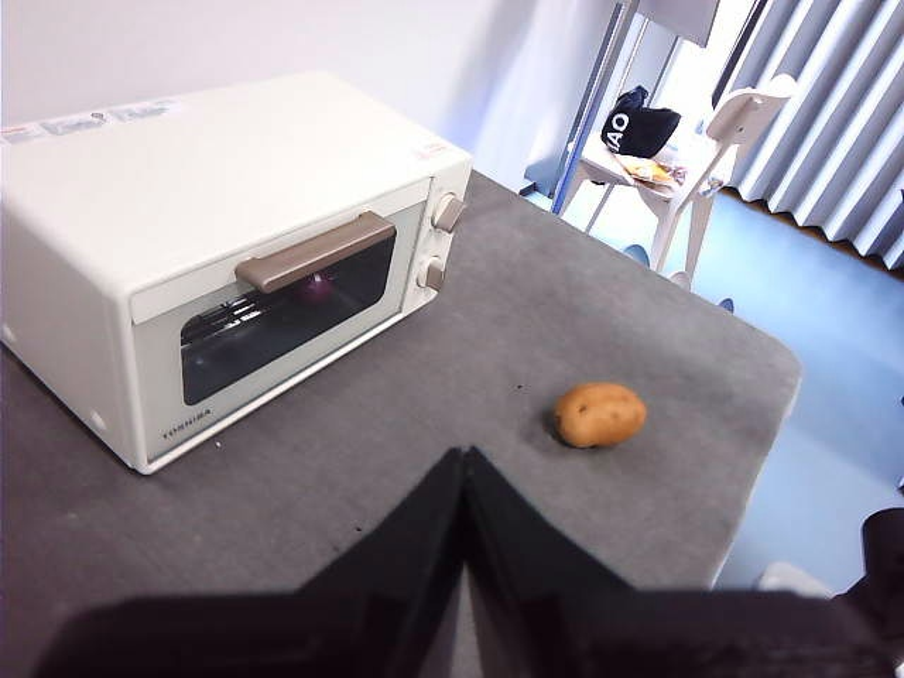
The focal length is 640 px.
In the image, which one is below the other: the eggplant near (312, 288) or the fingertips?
The fingertips.

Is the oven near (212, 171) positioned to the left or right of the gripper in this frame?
Left.

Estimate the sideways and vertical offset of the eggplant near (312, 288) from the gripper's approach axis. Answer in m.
0.126 m left / 0.075 m down.

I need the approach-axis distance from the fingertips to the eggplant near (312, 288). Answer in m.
0.408 m.

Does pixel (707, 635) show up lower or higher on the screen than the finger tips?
Lower.

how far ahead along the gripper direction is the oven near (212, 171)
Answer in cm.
39.1 cm.

